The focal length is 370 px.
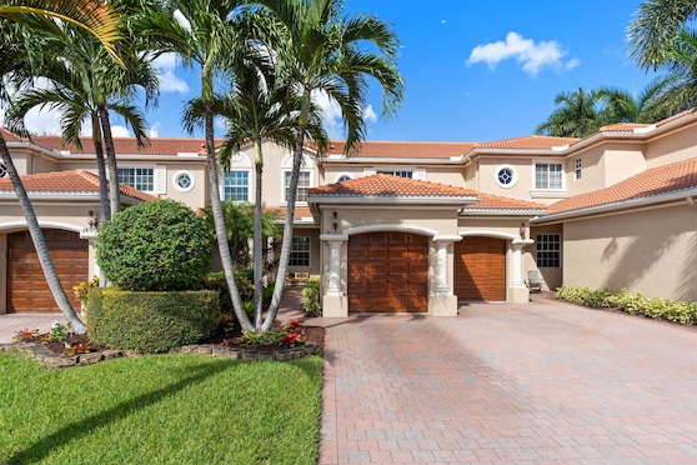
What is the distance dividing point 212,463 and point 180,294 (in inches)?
177

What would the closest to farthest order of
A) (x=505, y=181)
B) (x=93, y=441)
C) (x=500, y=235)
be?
(x=93, y=441)
(x=500, y=235)
(x=505, y=181)

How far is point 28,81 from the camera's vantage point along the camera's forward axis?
26.8 feet

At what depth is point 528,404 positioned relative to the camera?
5281 millimetres

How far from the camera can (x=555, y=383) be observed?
6.11 m

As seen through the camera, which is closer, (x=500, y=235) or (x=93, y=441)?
(x=93, y=441)

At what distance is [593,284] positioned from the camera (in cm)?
1464

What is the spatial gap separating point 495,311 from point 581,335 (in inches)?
133

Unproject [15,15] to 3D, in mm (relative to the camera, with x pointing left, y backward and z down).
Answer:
(3583, -4038, -2326)

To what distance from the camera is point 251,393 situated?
5238 millimetres

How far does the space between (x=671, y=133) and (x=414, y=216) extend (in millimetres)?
13359

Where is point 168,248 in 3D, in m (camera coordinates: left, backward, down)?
(3.55, -7.22, 0.32)

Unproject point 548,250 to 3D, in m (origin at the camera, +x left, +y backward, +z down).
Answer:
(-9.79, -17.85, 0.91)

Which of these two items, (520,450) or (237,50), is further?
(237,50)

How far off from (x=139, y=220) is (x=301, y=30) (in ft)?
15.9

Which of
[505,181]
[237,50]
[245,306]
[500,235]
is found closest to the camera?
[237,50]

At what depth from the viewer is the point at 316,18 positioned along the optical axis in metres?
6.94

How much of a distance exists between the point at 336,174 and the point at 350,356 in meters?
14.5

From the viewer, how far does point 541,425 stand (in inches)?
183

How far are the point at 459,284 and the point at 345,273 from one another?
5823mm

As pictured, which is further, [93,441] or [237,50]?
[237,50]

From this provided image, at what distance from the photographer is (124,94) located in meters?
7.68

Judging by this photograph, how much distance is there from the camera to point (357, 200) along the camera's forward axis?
11.3 meters
